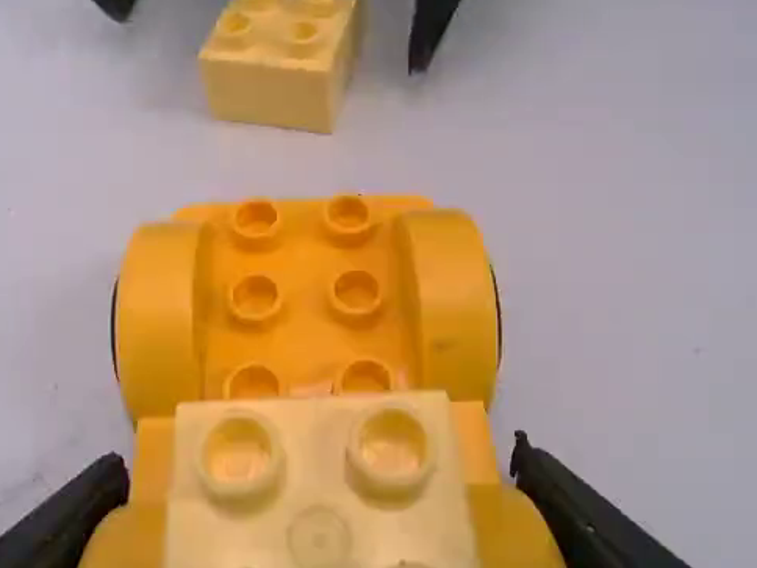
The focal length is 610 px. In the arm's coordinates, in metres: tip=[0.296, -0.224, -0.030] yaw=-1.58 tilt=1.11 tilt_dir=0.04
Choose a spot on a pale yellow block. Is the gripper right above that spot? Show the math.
Pale yellow block: at (322, 510)
Going straight down, the gripper lands at: (324, 485)
Error right in the image ≈ 0.003 m
Error up in the image ≈ -0.012 m
Image right, in the arm's axes = (cos(yaw), sin(yaw)) = (cos(-1.58), sin(-1.58)) = (-0.009, -1.000)
Image up, in the arm's axes = (-sin(yaw), cos(yaw)) = (1.000, -0.009)
Move = error right × image right + error up × image up = 0.003 × (-0.009, -1.000) + (-0.012) × (1.000, -0.009) = (-0.012, -0.003) m
Goal = tip + move = (0.296, -0.224) + (-0.012, -0.003) = (0.284, -0.227) m
Distance to move = √((-0.012)² + (-0.003)²) = 0.012 m
Lined up (within 0.02 m)? 0.012 < 0.02, so yes
